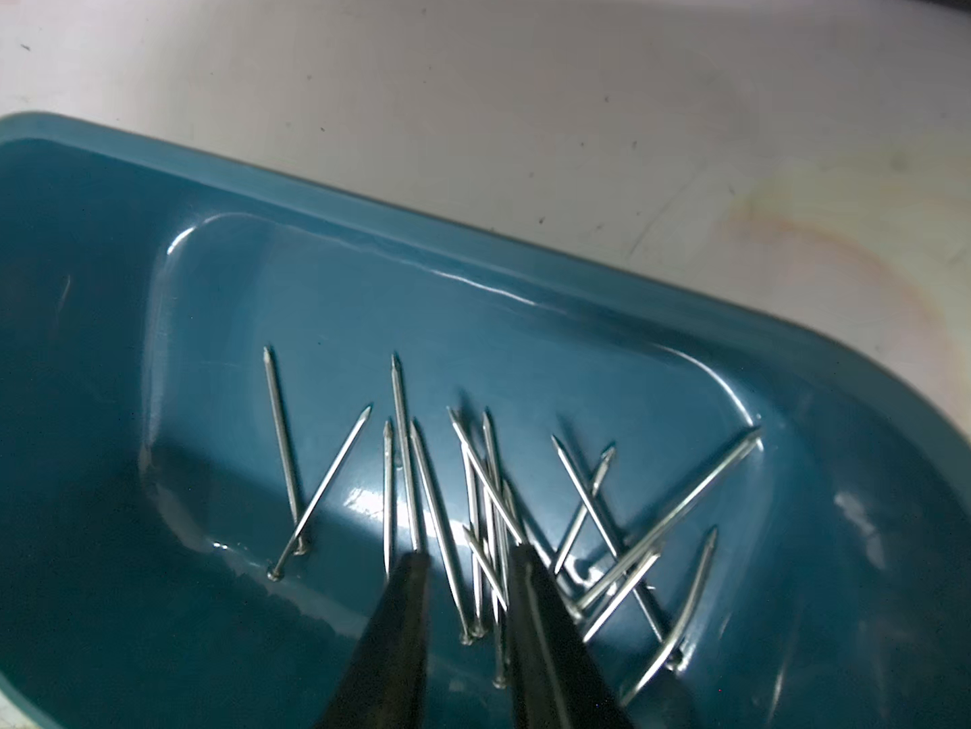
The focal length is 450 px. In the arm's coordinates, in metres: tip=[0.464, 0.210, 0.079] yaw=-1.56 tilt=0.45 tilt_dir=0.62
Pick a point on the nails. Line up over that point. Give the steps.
Nails: at (488, 501)
Spot straight below the gripper: (511, 465)
Error right in the picture ≈ -0.007 m
Error up in the picture ≈ -0.012 m
Picture right, in the arm's axes = (cos(yaw), sin(yaw)) = (cos(-1.56), sin(-1.56)) = (0.011, -1.000)
Picture up, in the arm's axes = (-sin(yaw), cos(yaw)) = (1.000, 0.011)
Move = error right * picture right + error up * picture up = -0.007 * (0.011, -1.000) + (-0.012) * (1.000, 0.011) = (-0.012, 0.007) m
Goal = tip + move = (0.464, 0.210) + (-0.012, 0.007) = (0.452, 0.217) m
Length of the move = sqrt((-0.012)^2 + 0.007^2) = 0.014 m
Lined up to begin with (within 0.02 m)? 0.014 < 0.02, so yes
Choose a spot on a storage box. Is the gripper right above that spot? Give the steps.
Storage box: at (31, 339)
Spot straight below the gripper: (511, 465)
Error right in the picture ≈ -0.148 m
Error up in the picture ≈ 0.038 m
Picture right, in the arm's axes = (cos(yaw), sin(yaw)) = (cos(-1.56), sin(-1.56)) = (0.011, -1.000)
Picture up, in the arm's axes = (-sin(yaw), cos(yaw)) = (1.000, 0.011)
Move = error right * picture right + error up * picture up = -0.148 * (0.011, -1.000) + 0.038 * (1.000, 0.011) = (0.036, 0.148) m
Goal = tip + move = (0.464, 0.210) + (0.036, 0.148) = (0.500, 0.358) m
Length of the move = sqrt(0.036^2 + 0.148^2) = 0.152 m
Lined up (within 0.02 m)? 0.152 >= 0.02, so no
